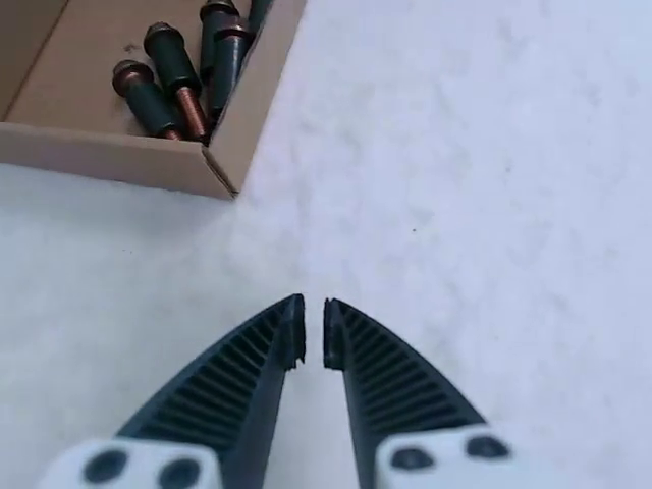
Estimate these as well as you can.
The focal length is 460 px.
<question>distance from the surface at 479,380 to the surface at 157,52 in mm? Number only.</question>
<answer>210</answer>
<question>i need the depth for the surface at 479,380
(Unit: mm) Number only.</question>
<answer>168</answer>
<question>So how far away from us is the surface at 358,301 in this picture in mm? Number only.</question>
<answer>186</answer>
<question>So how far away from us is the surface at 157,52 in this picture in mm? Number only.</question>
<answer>228</answer>
